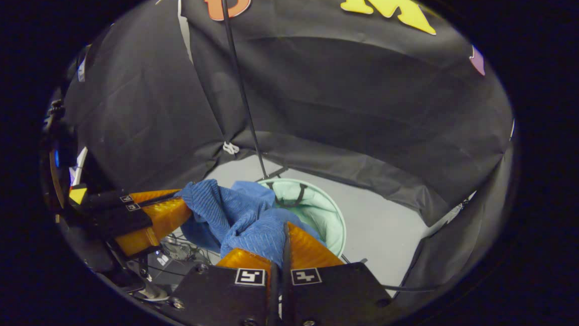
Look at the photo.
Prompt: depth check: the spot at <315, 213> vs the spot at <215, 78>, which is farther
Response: The spot at <215, 78>

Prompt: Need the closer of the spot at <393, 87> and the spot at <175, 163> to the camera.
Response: The spot at <393, 87>

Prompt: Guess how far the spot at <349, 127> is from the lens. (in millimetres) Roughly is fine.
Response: 712 millimetres

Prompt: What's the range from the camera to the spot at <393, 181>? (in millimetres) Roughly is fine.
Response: 884 millimetres

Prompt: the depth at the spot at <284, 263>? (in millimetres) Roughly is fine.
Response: 78 millimetres

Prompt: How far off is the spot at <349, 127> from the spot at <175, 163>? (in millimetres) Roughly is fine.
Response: 1184 millimetres

